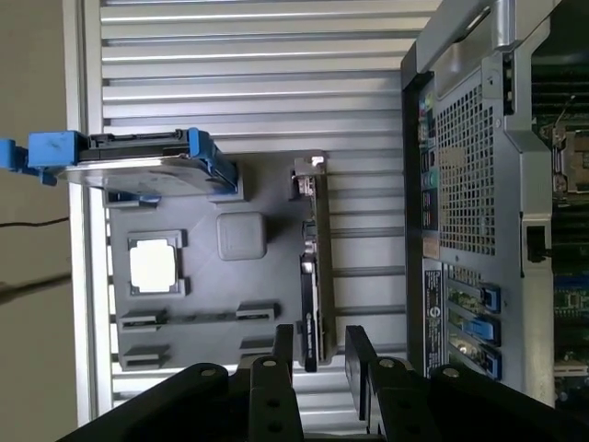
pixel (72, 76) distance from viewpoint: 36.1 cm
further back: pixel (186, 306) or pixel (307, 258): pixel (186, 306)
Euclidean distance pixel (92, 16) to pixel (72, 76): 6.5 cm
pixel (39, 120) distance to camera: 119.7 cm
